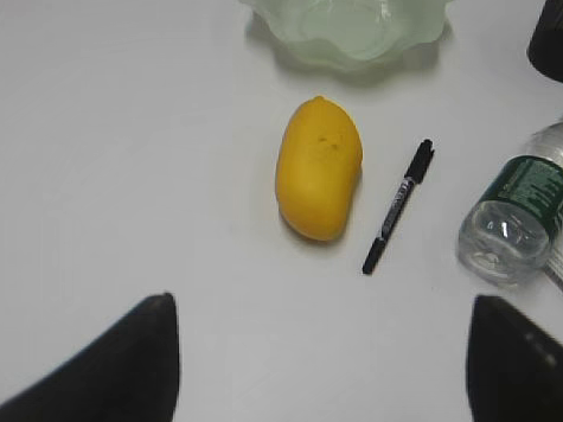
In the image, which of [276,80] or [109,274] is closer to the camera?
[109,274]

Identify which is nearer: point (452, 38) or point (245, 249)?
point (245, 249)

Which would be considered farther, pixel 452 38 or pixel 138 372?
pixel 452 38

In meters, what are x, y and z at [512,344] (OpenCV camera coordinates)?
(0.038, 0.022, 0.095)

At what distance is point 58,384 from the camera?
8.6 cm

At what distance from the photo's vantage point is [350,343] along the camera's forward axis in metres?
0.398

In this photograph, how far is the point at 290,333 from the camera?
0.403 metres

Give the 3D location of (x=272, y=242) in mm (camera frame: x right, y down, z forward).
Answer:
(-7, 24, 447)

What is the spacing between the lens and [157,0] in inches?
25.01

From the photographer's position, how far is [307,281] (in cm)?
42.6

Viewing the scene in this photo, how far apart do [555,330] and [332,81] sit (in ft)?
0.960

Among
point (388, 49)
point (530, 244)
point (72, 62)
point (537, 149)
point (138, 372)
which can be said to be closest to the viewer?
point (138, 372)

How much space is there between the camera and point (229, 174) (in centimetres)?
48.7

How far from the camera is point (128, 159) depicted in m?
0.499

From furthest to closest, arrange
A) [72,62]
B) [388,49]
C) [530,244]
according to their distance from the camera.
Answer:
1. [72,62]
2. [388,49]
3. [530,244]

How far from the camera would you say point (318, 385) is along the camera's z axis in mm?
382

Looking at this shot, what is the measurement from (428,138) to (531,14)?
0.748 feet

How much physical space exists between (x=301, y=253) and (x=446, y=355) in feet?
0.409

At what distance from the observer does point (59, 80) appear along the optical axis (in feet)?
1.836

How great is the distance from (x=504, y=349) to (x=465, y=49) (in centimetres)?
53.8

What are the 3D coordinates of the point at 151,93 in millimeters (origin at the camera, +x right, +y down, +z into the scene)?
(-122, -111, 548)

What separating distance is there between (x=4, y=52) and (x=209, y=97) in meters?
0.215
